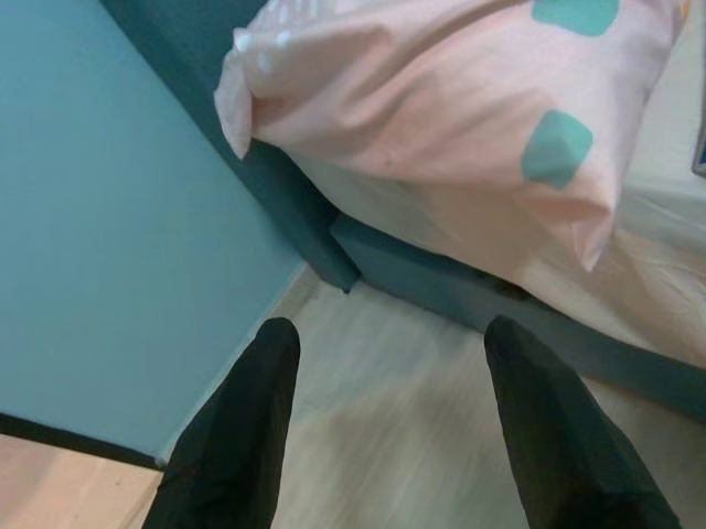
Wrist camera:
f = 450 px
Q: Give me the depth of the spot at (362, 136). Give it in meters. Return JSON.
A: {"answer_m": 0.352}
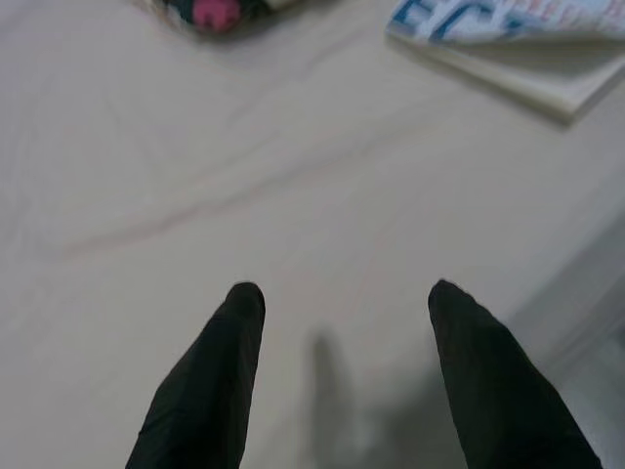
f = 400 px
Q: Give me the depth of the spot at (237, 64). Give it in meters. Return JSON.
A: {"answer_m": 0.316}
